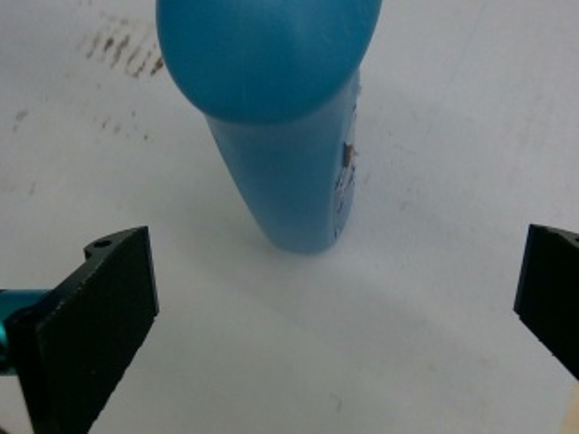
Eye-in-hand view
From the camera, how far is point (107, 196)? Roughly is fine. Don't use digits.

twenty-five centimetres

How far is point (286, 346) from point (107, 196)? Roughly is fine. Don't use digits.

fifteen centimetres

Find the depth of point (496, 333). Roughly is fine. Don't use digits.

twenty-one centimetres

how far is point (395, 73) from point (199, 80) in real life
Roughly is fine. Don't use digits.

twenty-one centimetres

Tell me the distance from the viewpoint to point (294, 40). Roughly is fine. Don't use digits.

eight centimetres

Estimate depth: point (395, 73). Roughly is fine. Don't use digits.

twenty-six centimetres

What's the z-distance of point (199, 80) from the camera? Roughly is fine. Don't use digits.

nine centimetres

